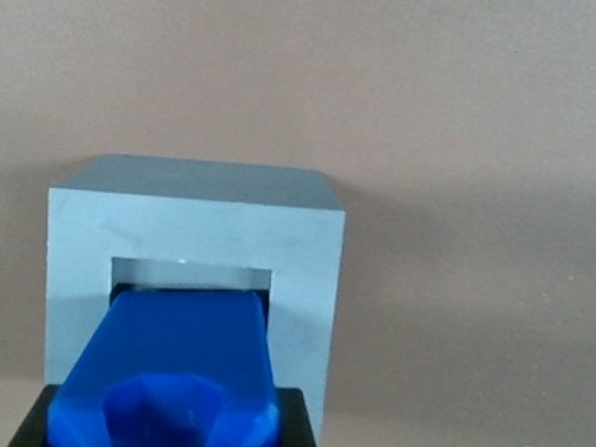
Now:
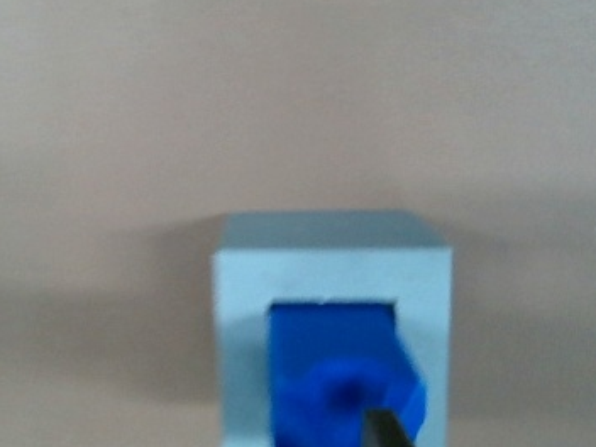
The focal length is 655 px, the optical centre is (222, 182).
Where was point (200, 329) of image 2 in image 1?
hidden
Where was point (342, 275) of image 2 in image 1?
[205, 233]
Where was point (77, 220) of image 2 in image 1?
out of view
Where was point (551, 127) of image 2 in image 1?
[486, 84]
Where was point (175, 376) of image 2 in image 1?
[25, 349]
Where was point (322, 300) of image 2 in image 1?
[178, 263]
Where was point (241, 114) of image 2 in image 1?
[120, 37]
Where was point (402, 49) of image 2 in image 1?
out of view
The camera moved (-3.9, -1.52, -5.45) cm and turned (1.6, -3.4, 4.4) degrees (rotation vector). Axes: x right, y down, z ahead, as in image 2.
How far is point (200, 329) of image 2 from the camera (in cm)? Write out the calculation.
In image 1: hidden, so can't triangulate
Estimated depth ~ 34.3 cm
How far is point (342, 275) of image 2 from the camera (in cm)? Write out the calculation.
In image 1: (205, 233)
Lens distortion: small
Without the rotation = (205, 233) rotated by (-1.6, 3.4, -4.4) degrees = (249, 251)
Disparity in x = 249 - 342 = -93 px
Pixels from centre = 249 - 222 = 27 px
Depth = (focal length * move right - pixels from centre * move ahead) / disparity = (655 * (-3.9) - 27 * (-5.45)) / (-93) = (-2554.5 - (-147.15)) / (-93) = -2407.35 / (-93) = 25.9 cm
